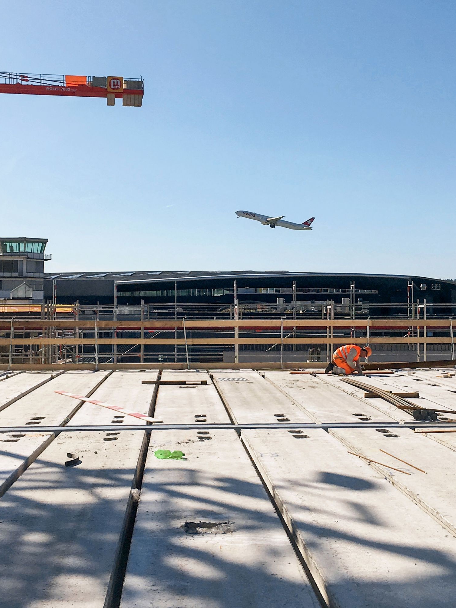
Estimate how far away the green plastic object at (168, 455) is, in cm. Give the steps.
Endpoints: (154, 454), (184, 454)
Actual size ≈ 35.7 cm
Size in pixels = 184 - 154 = 30 px
Focal length ≈ 580 px
Depth = focal length · actual size / size in pixels = 580 · 35.7 / 30 = 690.2 cm
